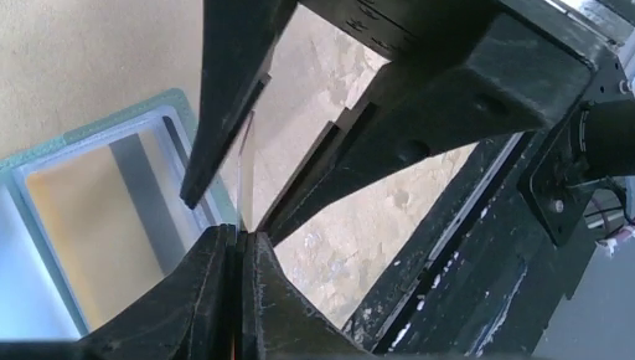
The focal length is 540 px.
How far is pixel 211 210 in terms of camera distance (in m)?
0.25

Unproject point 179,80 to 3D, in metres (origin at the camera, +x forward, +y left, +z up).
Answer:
(0.251, 0.067, 0.048)

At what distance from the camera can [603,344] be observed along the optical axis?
0.49 metres

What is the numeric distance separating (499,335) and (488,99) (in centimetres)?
32.7

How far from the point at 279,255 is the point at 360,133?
155mm

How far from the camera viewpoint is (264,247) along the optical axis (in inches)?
4.88

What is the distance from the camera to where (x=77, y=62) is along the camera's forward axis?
0.22m

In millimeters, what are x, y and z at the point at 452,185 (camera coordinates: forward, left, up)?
(383, -92, -3)

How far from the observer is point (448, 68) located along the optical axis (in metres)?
0.11

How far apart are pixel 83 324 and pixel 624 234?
482 millimetres

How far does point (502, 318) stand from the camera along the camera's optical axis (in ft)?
1.30

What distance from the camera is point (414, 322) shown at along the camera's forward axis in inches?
13.71

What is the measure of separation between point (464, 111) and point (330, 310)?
0.705 feet

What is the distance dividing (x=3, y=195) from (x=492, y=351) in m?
0.33

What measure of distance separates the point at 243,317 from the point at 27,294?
150 millimetres

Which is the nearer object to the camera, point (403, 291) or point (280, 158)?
point (280, 158)

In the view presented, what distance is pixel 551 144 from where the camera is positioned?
443 millimetres

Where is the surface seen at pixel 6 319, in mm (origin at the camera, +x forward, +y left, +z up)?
(191, 116, -52)

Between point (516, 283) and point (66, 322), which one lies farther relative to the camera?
point (516, 283)

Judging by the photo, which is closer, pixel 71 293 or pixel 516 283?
pixel 71 293

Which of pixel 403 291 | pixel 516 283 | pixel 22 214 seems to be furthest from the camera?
pixel 516 283

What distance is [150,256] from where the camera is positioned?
0.22 m

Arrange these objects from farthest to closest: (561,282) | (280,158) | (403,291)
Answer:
1. (561,282)
2. (403,291)
3. (280,158)
